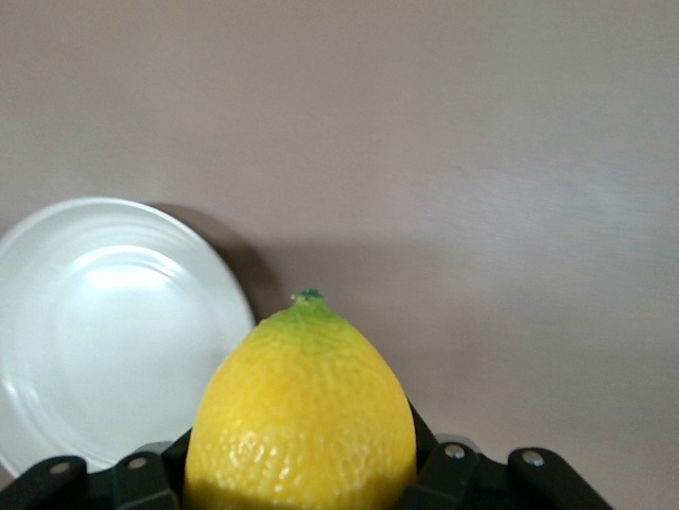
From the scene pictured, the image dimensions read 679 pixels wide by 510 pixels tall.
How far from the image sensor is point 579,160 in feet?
0.77

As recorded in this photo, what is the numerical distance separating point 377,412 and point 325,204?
17.3 cm

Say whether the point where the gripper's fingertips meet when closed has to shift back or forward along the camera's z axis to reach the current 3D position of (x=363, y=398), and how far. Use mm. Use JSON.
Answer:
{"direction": "back", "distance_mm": 68}

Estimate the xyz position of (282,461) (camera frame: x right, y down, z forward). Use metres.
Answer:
(-0.012, 0.043, 0.085)

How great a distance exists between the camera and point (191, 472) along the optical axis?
0.10 meters

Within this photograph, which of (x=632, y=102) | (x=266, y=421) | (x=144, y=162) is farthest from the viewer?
(x=144, y=162)

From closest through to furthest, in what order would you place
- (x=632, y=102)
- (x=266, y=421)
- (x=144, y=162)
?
(x=266, y=421) < (x=632, y=102) < (x=144, y=162)

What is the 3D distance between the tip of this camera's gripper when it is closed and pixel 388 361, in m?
0.10

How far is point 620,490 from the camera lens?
9.33 inches

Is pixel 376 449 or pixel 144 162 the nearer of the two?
pixel 376 449

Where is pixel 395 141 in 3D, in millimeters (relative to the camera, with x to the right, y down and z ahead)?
(32, -69, 247)

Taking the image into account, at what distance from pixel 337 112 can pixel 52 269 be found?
21.2 cm

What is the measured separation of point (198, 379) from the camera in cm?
25.8

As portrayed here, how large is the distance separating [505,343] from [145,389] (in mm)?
228

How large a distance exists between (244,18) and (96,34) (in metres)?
0.10

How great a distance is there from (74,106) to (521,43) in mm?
288

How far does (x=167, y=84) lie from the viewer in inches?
10.45

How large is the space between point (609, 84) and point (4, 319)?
0.40 metres

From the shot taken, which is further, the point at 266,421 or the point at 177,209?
the point at 177,209

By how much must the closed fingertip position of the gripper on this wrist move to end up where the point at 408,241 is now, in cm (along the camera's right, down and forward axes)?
(5.1, -6.9, 8.5)

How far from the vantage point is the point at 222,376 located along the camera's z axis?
0.11 meters

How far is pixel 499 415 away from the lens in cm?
24.5

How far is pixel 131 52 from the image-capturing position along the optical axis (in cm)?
26.8

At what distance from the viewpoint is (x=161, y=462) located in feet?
0.34

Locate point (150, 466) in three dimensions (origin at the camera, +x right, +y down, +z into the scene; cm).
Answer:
(-4.8, 5.3, 10.3)

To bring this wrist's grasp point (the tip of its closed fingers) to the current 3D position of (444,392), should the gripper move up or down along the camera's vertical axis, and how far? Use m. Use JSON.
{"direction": "down", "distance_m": 0.023}

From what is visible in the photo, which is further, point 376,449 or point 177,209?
point 177,209
